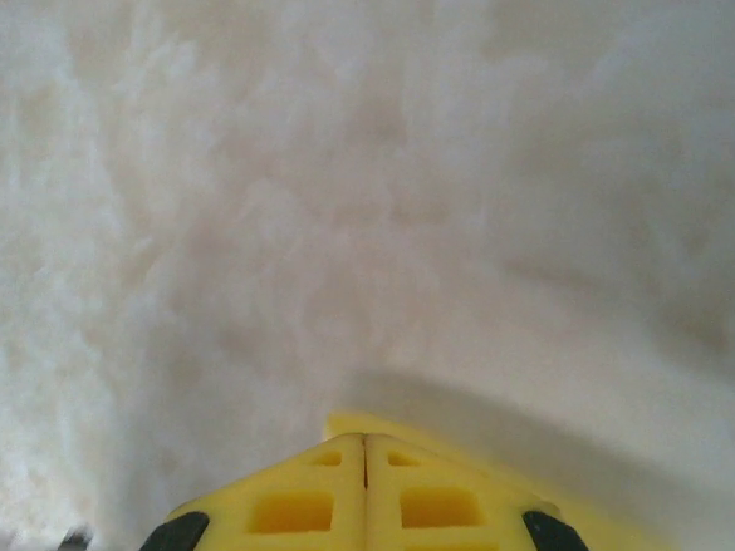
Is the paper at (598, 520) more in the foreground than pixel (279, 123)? yes
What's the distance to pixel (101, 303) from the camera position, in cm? 26.5
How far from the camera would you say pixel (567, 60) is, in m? 0.115
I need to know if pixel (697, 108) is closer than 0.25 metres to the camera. yes
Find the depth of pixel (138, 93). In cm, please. 22.4
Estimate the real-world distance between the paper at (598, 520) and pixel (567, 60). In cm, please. 11.0
